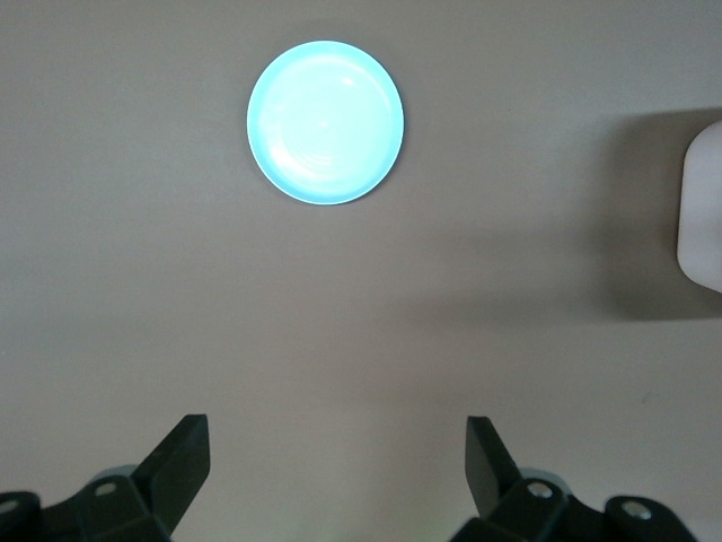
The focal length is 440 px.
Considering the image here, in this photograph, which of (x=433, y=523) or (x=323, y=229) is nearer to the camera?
(x=323, y=229)

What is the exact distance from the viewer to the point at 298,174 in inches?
21.27

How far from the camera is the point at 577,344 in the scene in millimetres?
575

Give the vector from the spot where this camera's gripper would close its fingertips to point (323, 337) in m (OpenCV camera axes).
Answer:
(-0.045, 0.019, 0.418)

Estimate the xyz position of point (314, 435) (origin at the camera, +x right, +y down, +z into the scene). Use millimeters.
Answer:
(-70, 222, 609)

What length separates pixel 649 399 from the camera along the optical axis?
58.6 cm

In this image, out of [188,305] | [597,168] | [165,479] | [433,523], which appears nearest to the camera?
[165,479]

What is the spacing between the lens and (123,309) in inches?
22.99

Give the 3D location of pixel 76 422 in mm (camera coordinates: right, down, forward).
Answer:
(-411, 209, 617)

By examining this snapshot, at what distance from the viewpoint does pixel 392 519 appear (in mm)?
631

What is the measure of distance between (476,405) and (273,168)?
0.41 metres

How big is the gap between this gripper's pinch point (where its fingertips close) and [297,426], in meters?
0.47

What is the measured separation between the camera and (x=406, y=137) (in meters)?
0.53

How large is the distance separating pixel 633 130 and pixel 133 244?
0.64 meters

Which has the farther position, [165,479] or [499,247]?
[499,247]

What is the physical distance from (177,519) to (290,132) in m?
0.48

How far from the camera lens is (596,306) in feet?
1.85

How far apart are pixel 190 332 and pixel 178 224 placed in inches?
5.72

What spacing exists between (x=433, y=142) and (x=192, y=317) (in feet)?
1.27

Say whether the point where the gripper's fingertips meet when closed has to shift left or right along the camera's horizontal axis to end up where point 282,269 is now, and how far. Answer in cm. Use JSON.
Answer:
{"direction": "left", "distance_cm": 9.6}

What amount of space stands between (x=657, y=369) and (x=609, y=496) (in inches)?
7.70

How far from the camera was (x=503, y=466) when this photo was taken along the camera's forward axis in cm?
11.6

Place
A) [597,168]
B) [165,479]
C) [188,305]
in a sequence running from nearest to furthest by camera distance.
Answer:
[165,479]
[597,168]
[188,305]

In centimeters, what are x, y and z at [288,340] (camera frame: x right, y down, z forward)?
(-10.2, 8.6, 58.5)

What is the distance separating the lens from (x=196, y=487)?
139 mm

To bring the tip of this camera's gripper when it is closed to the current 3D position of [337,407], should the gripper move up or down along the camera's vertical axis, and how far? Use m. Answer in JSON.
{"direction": "down", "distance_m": 0.118}

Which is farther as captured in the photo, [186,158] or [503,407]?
[503,407]
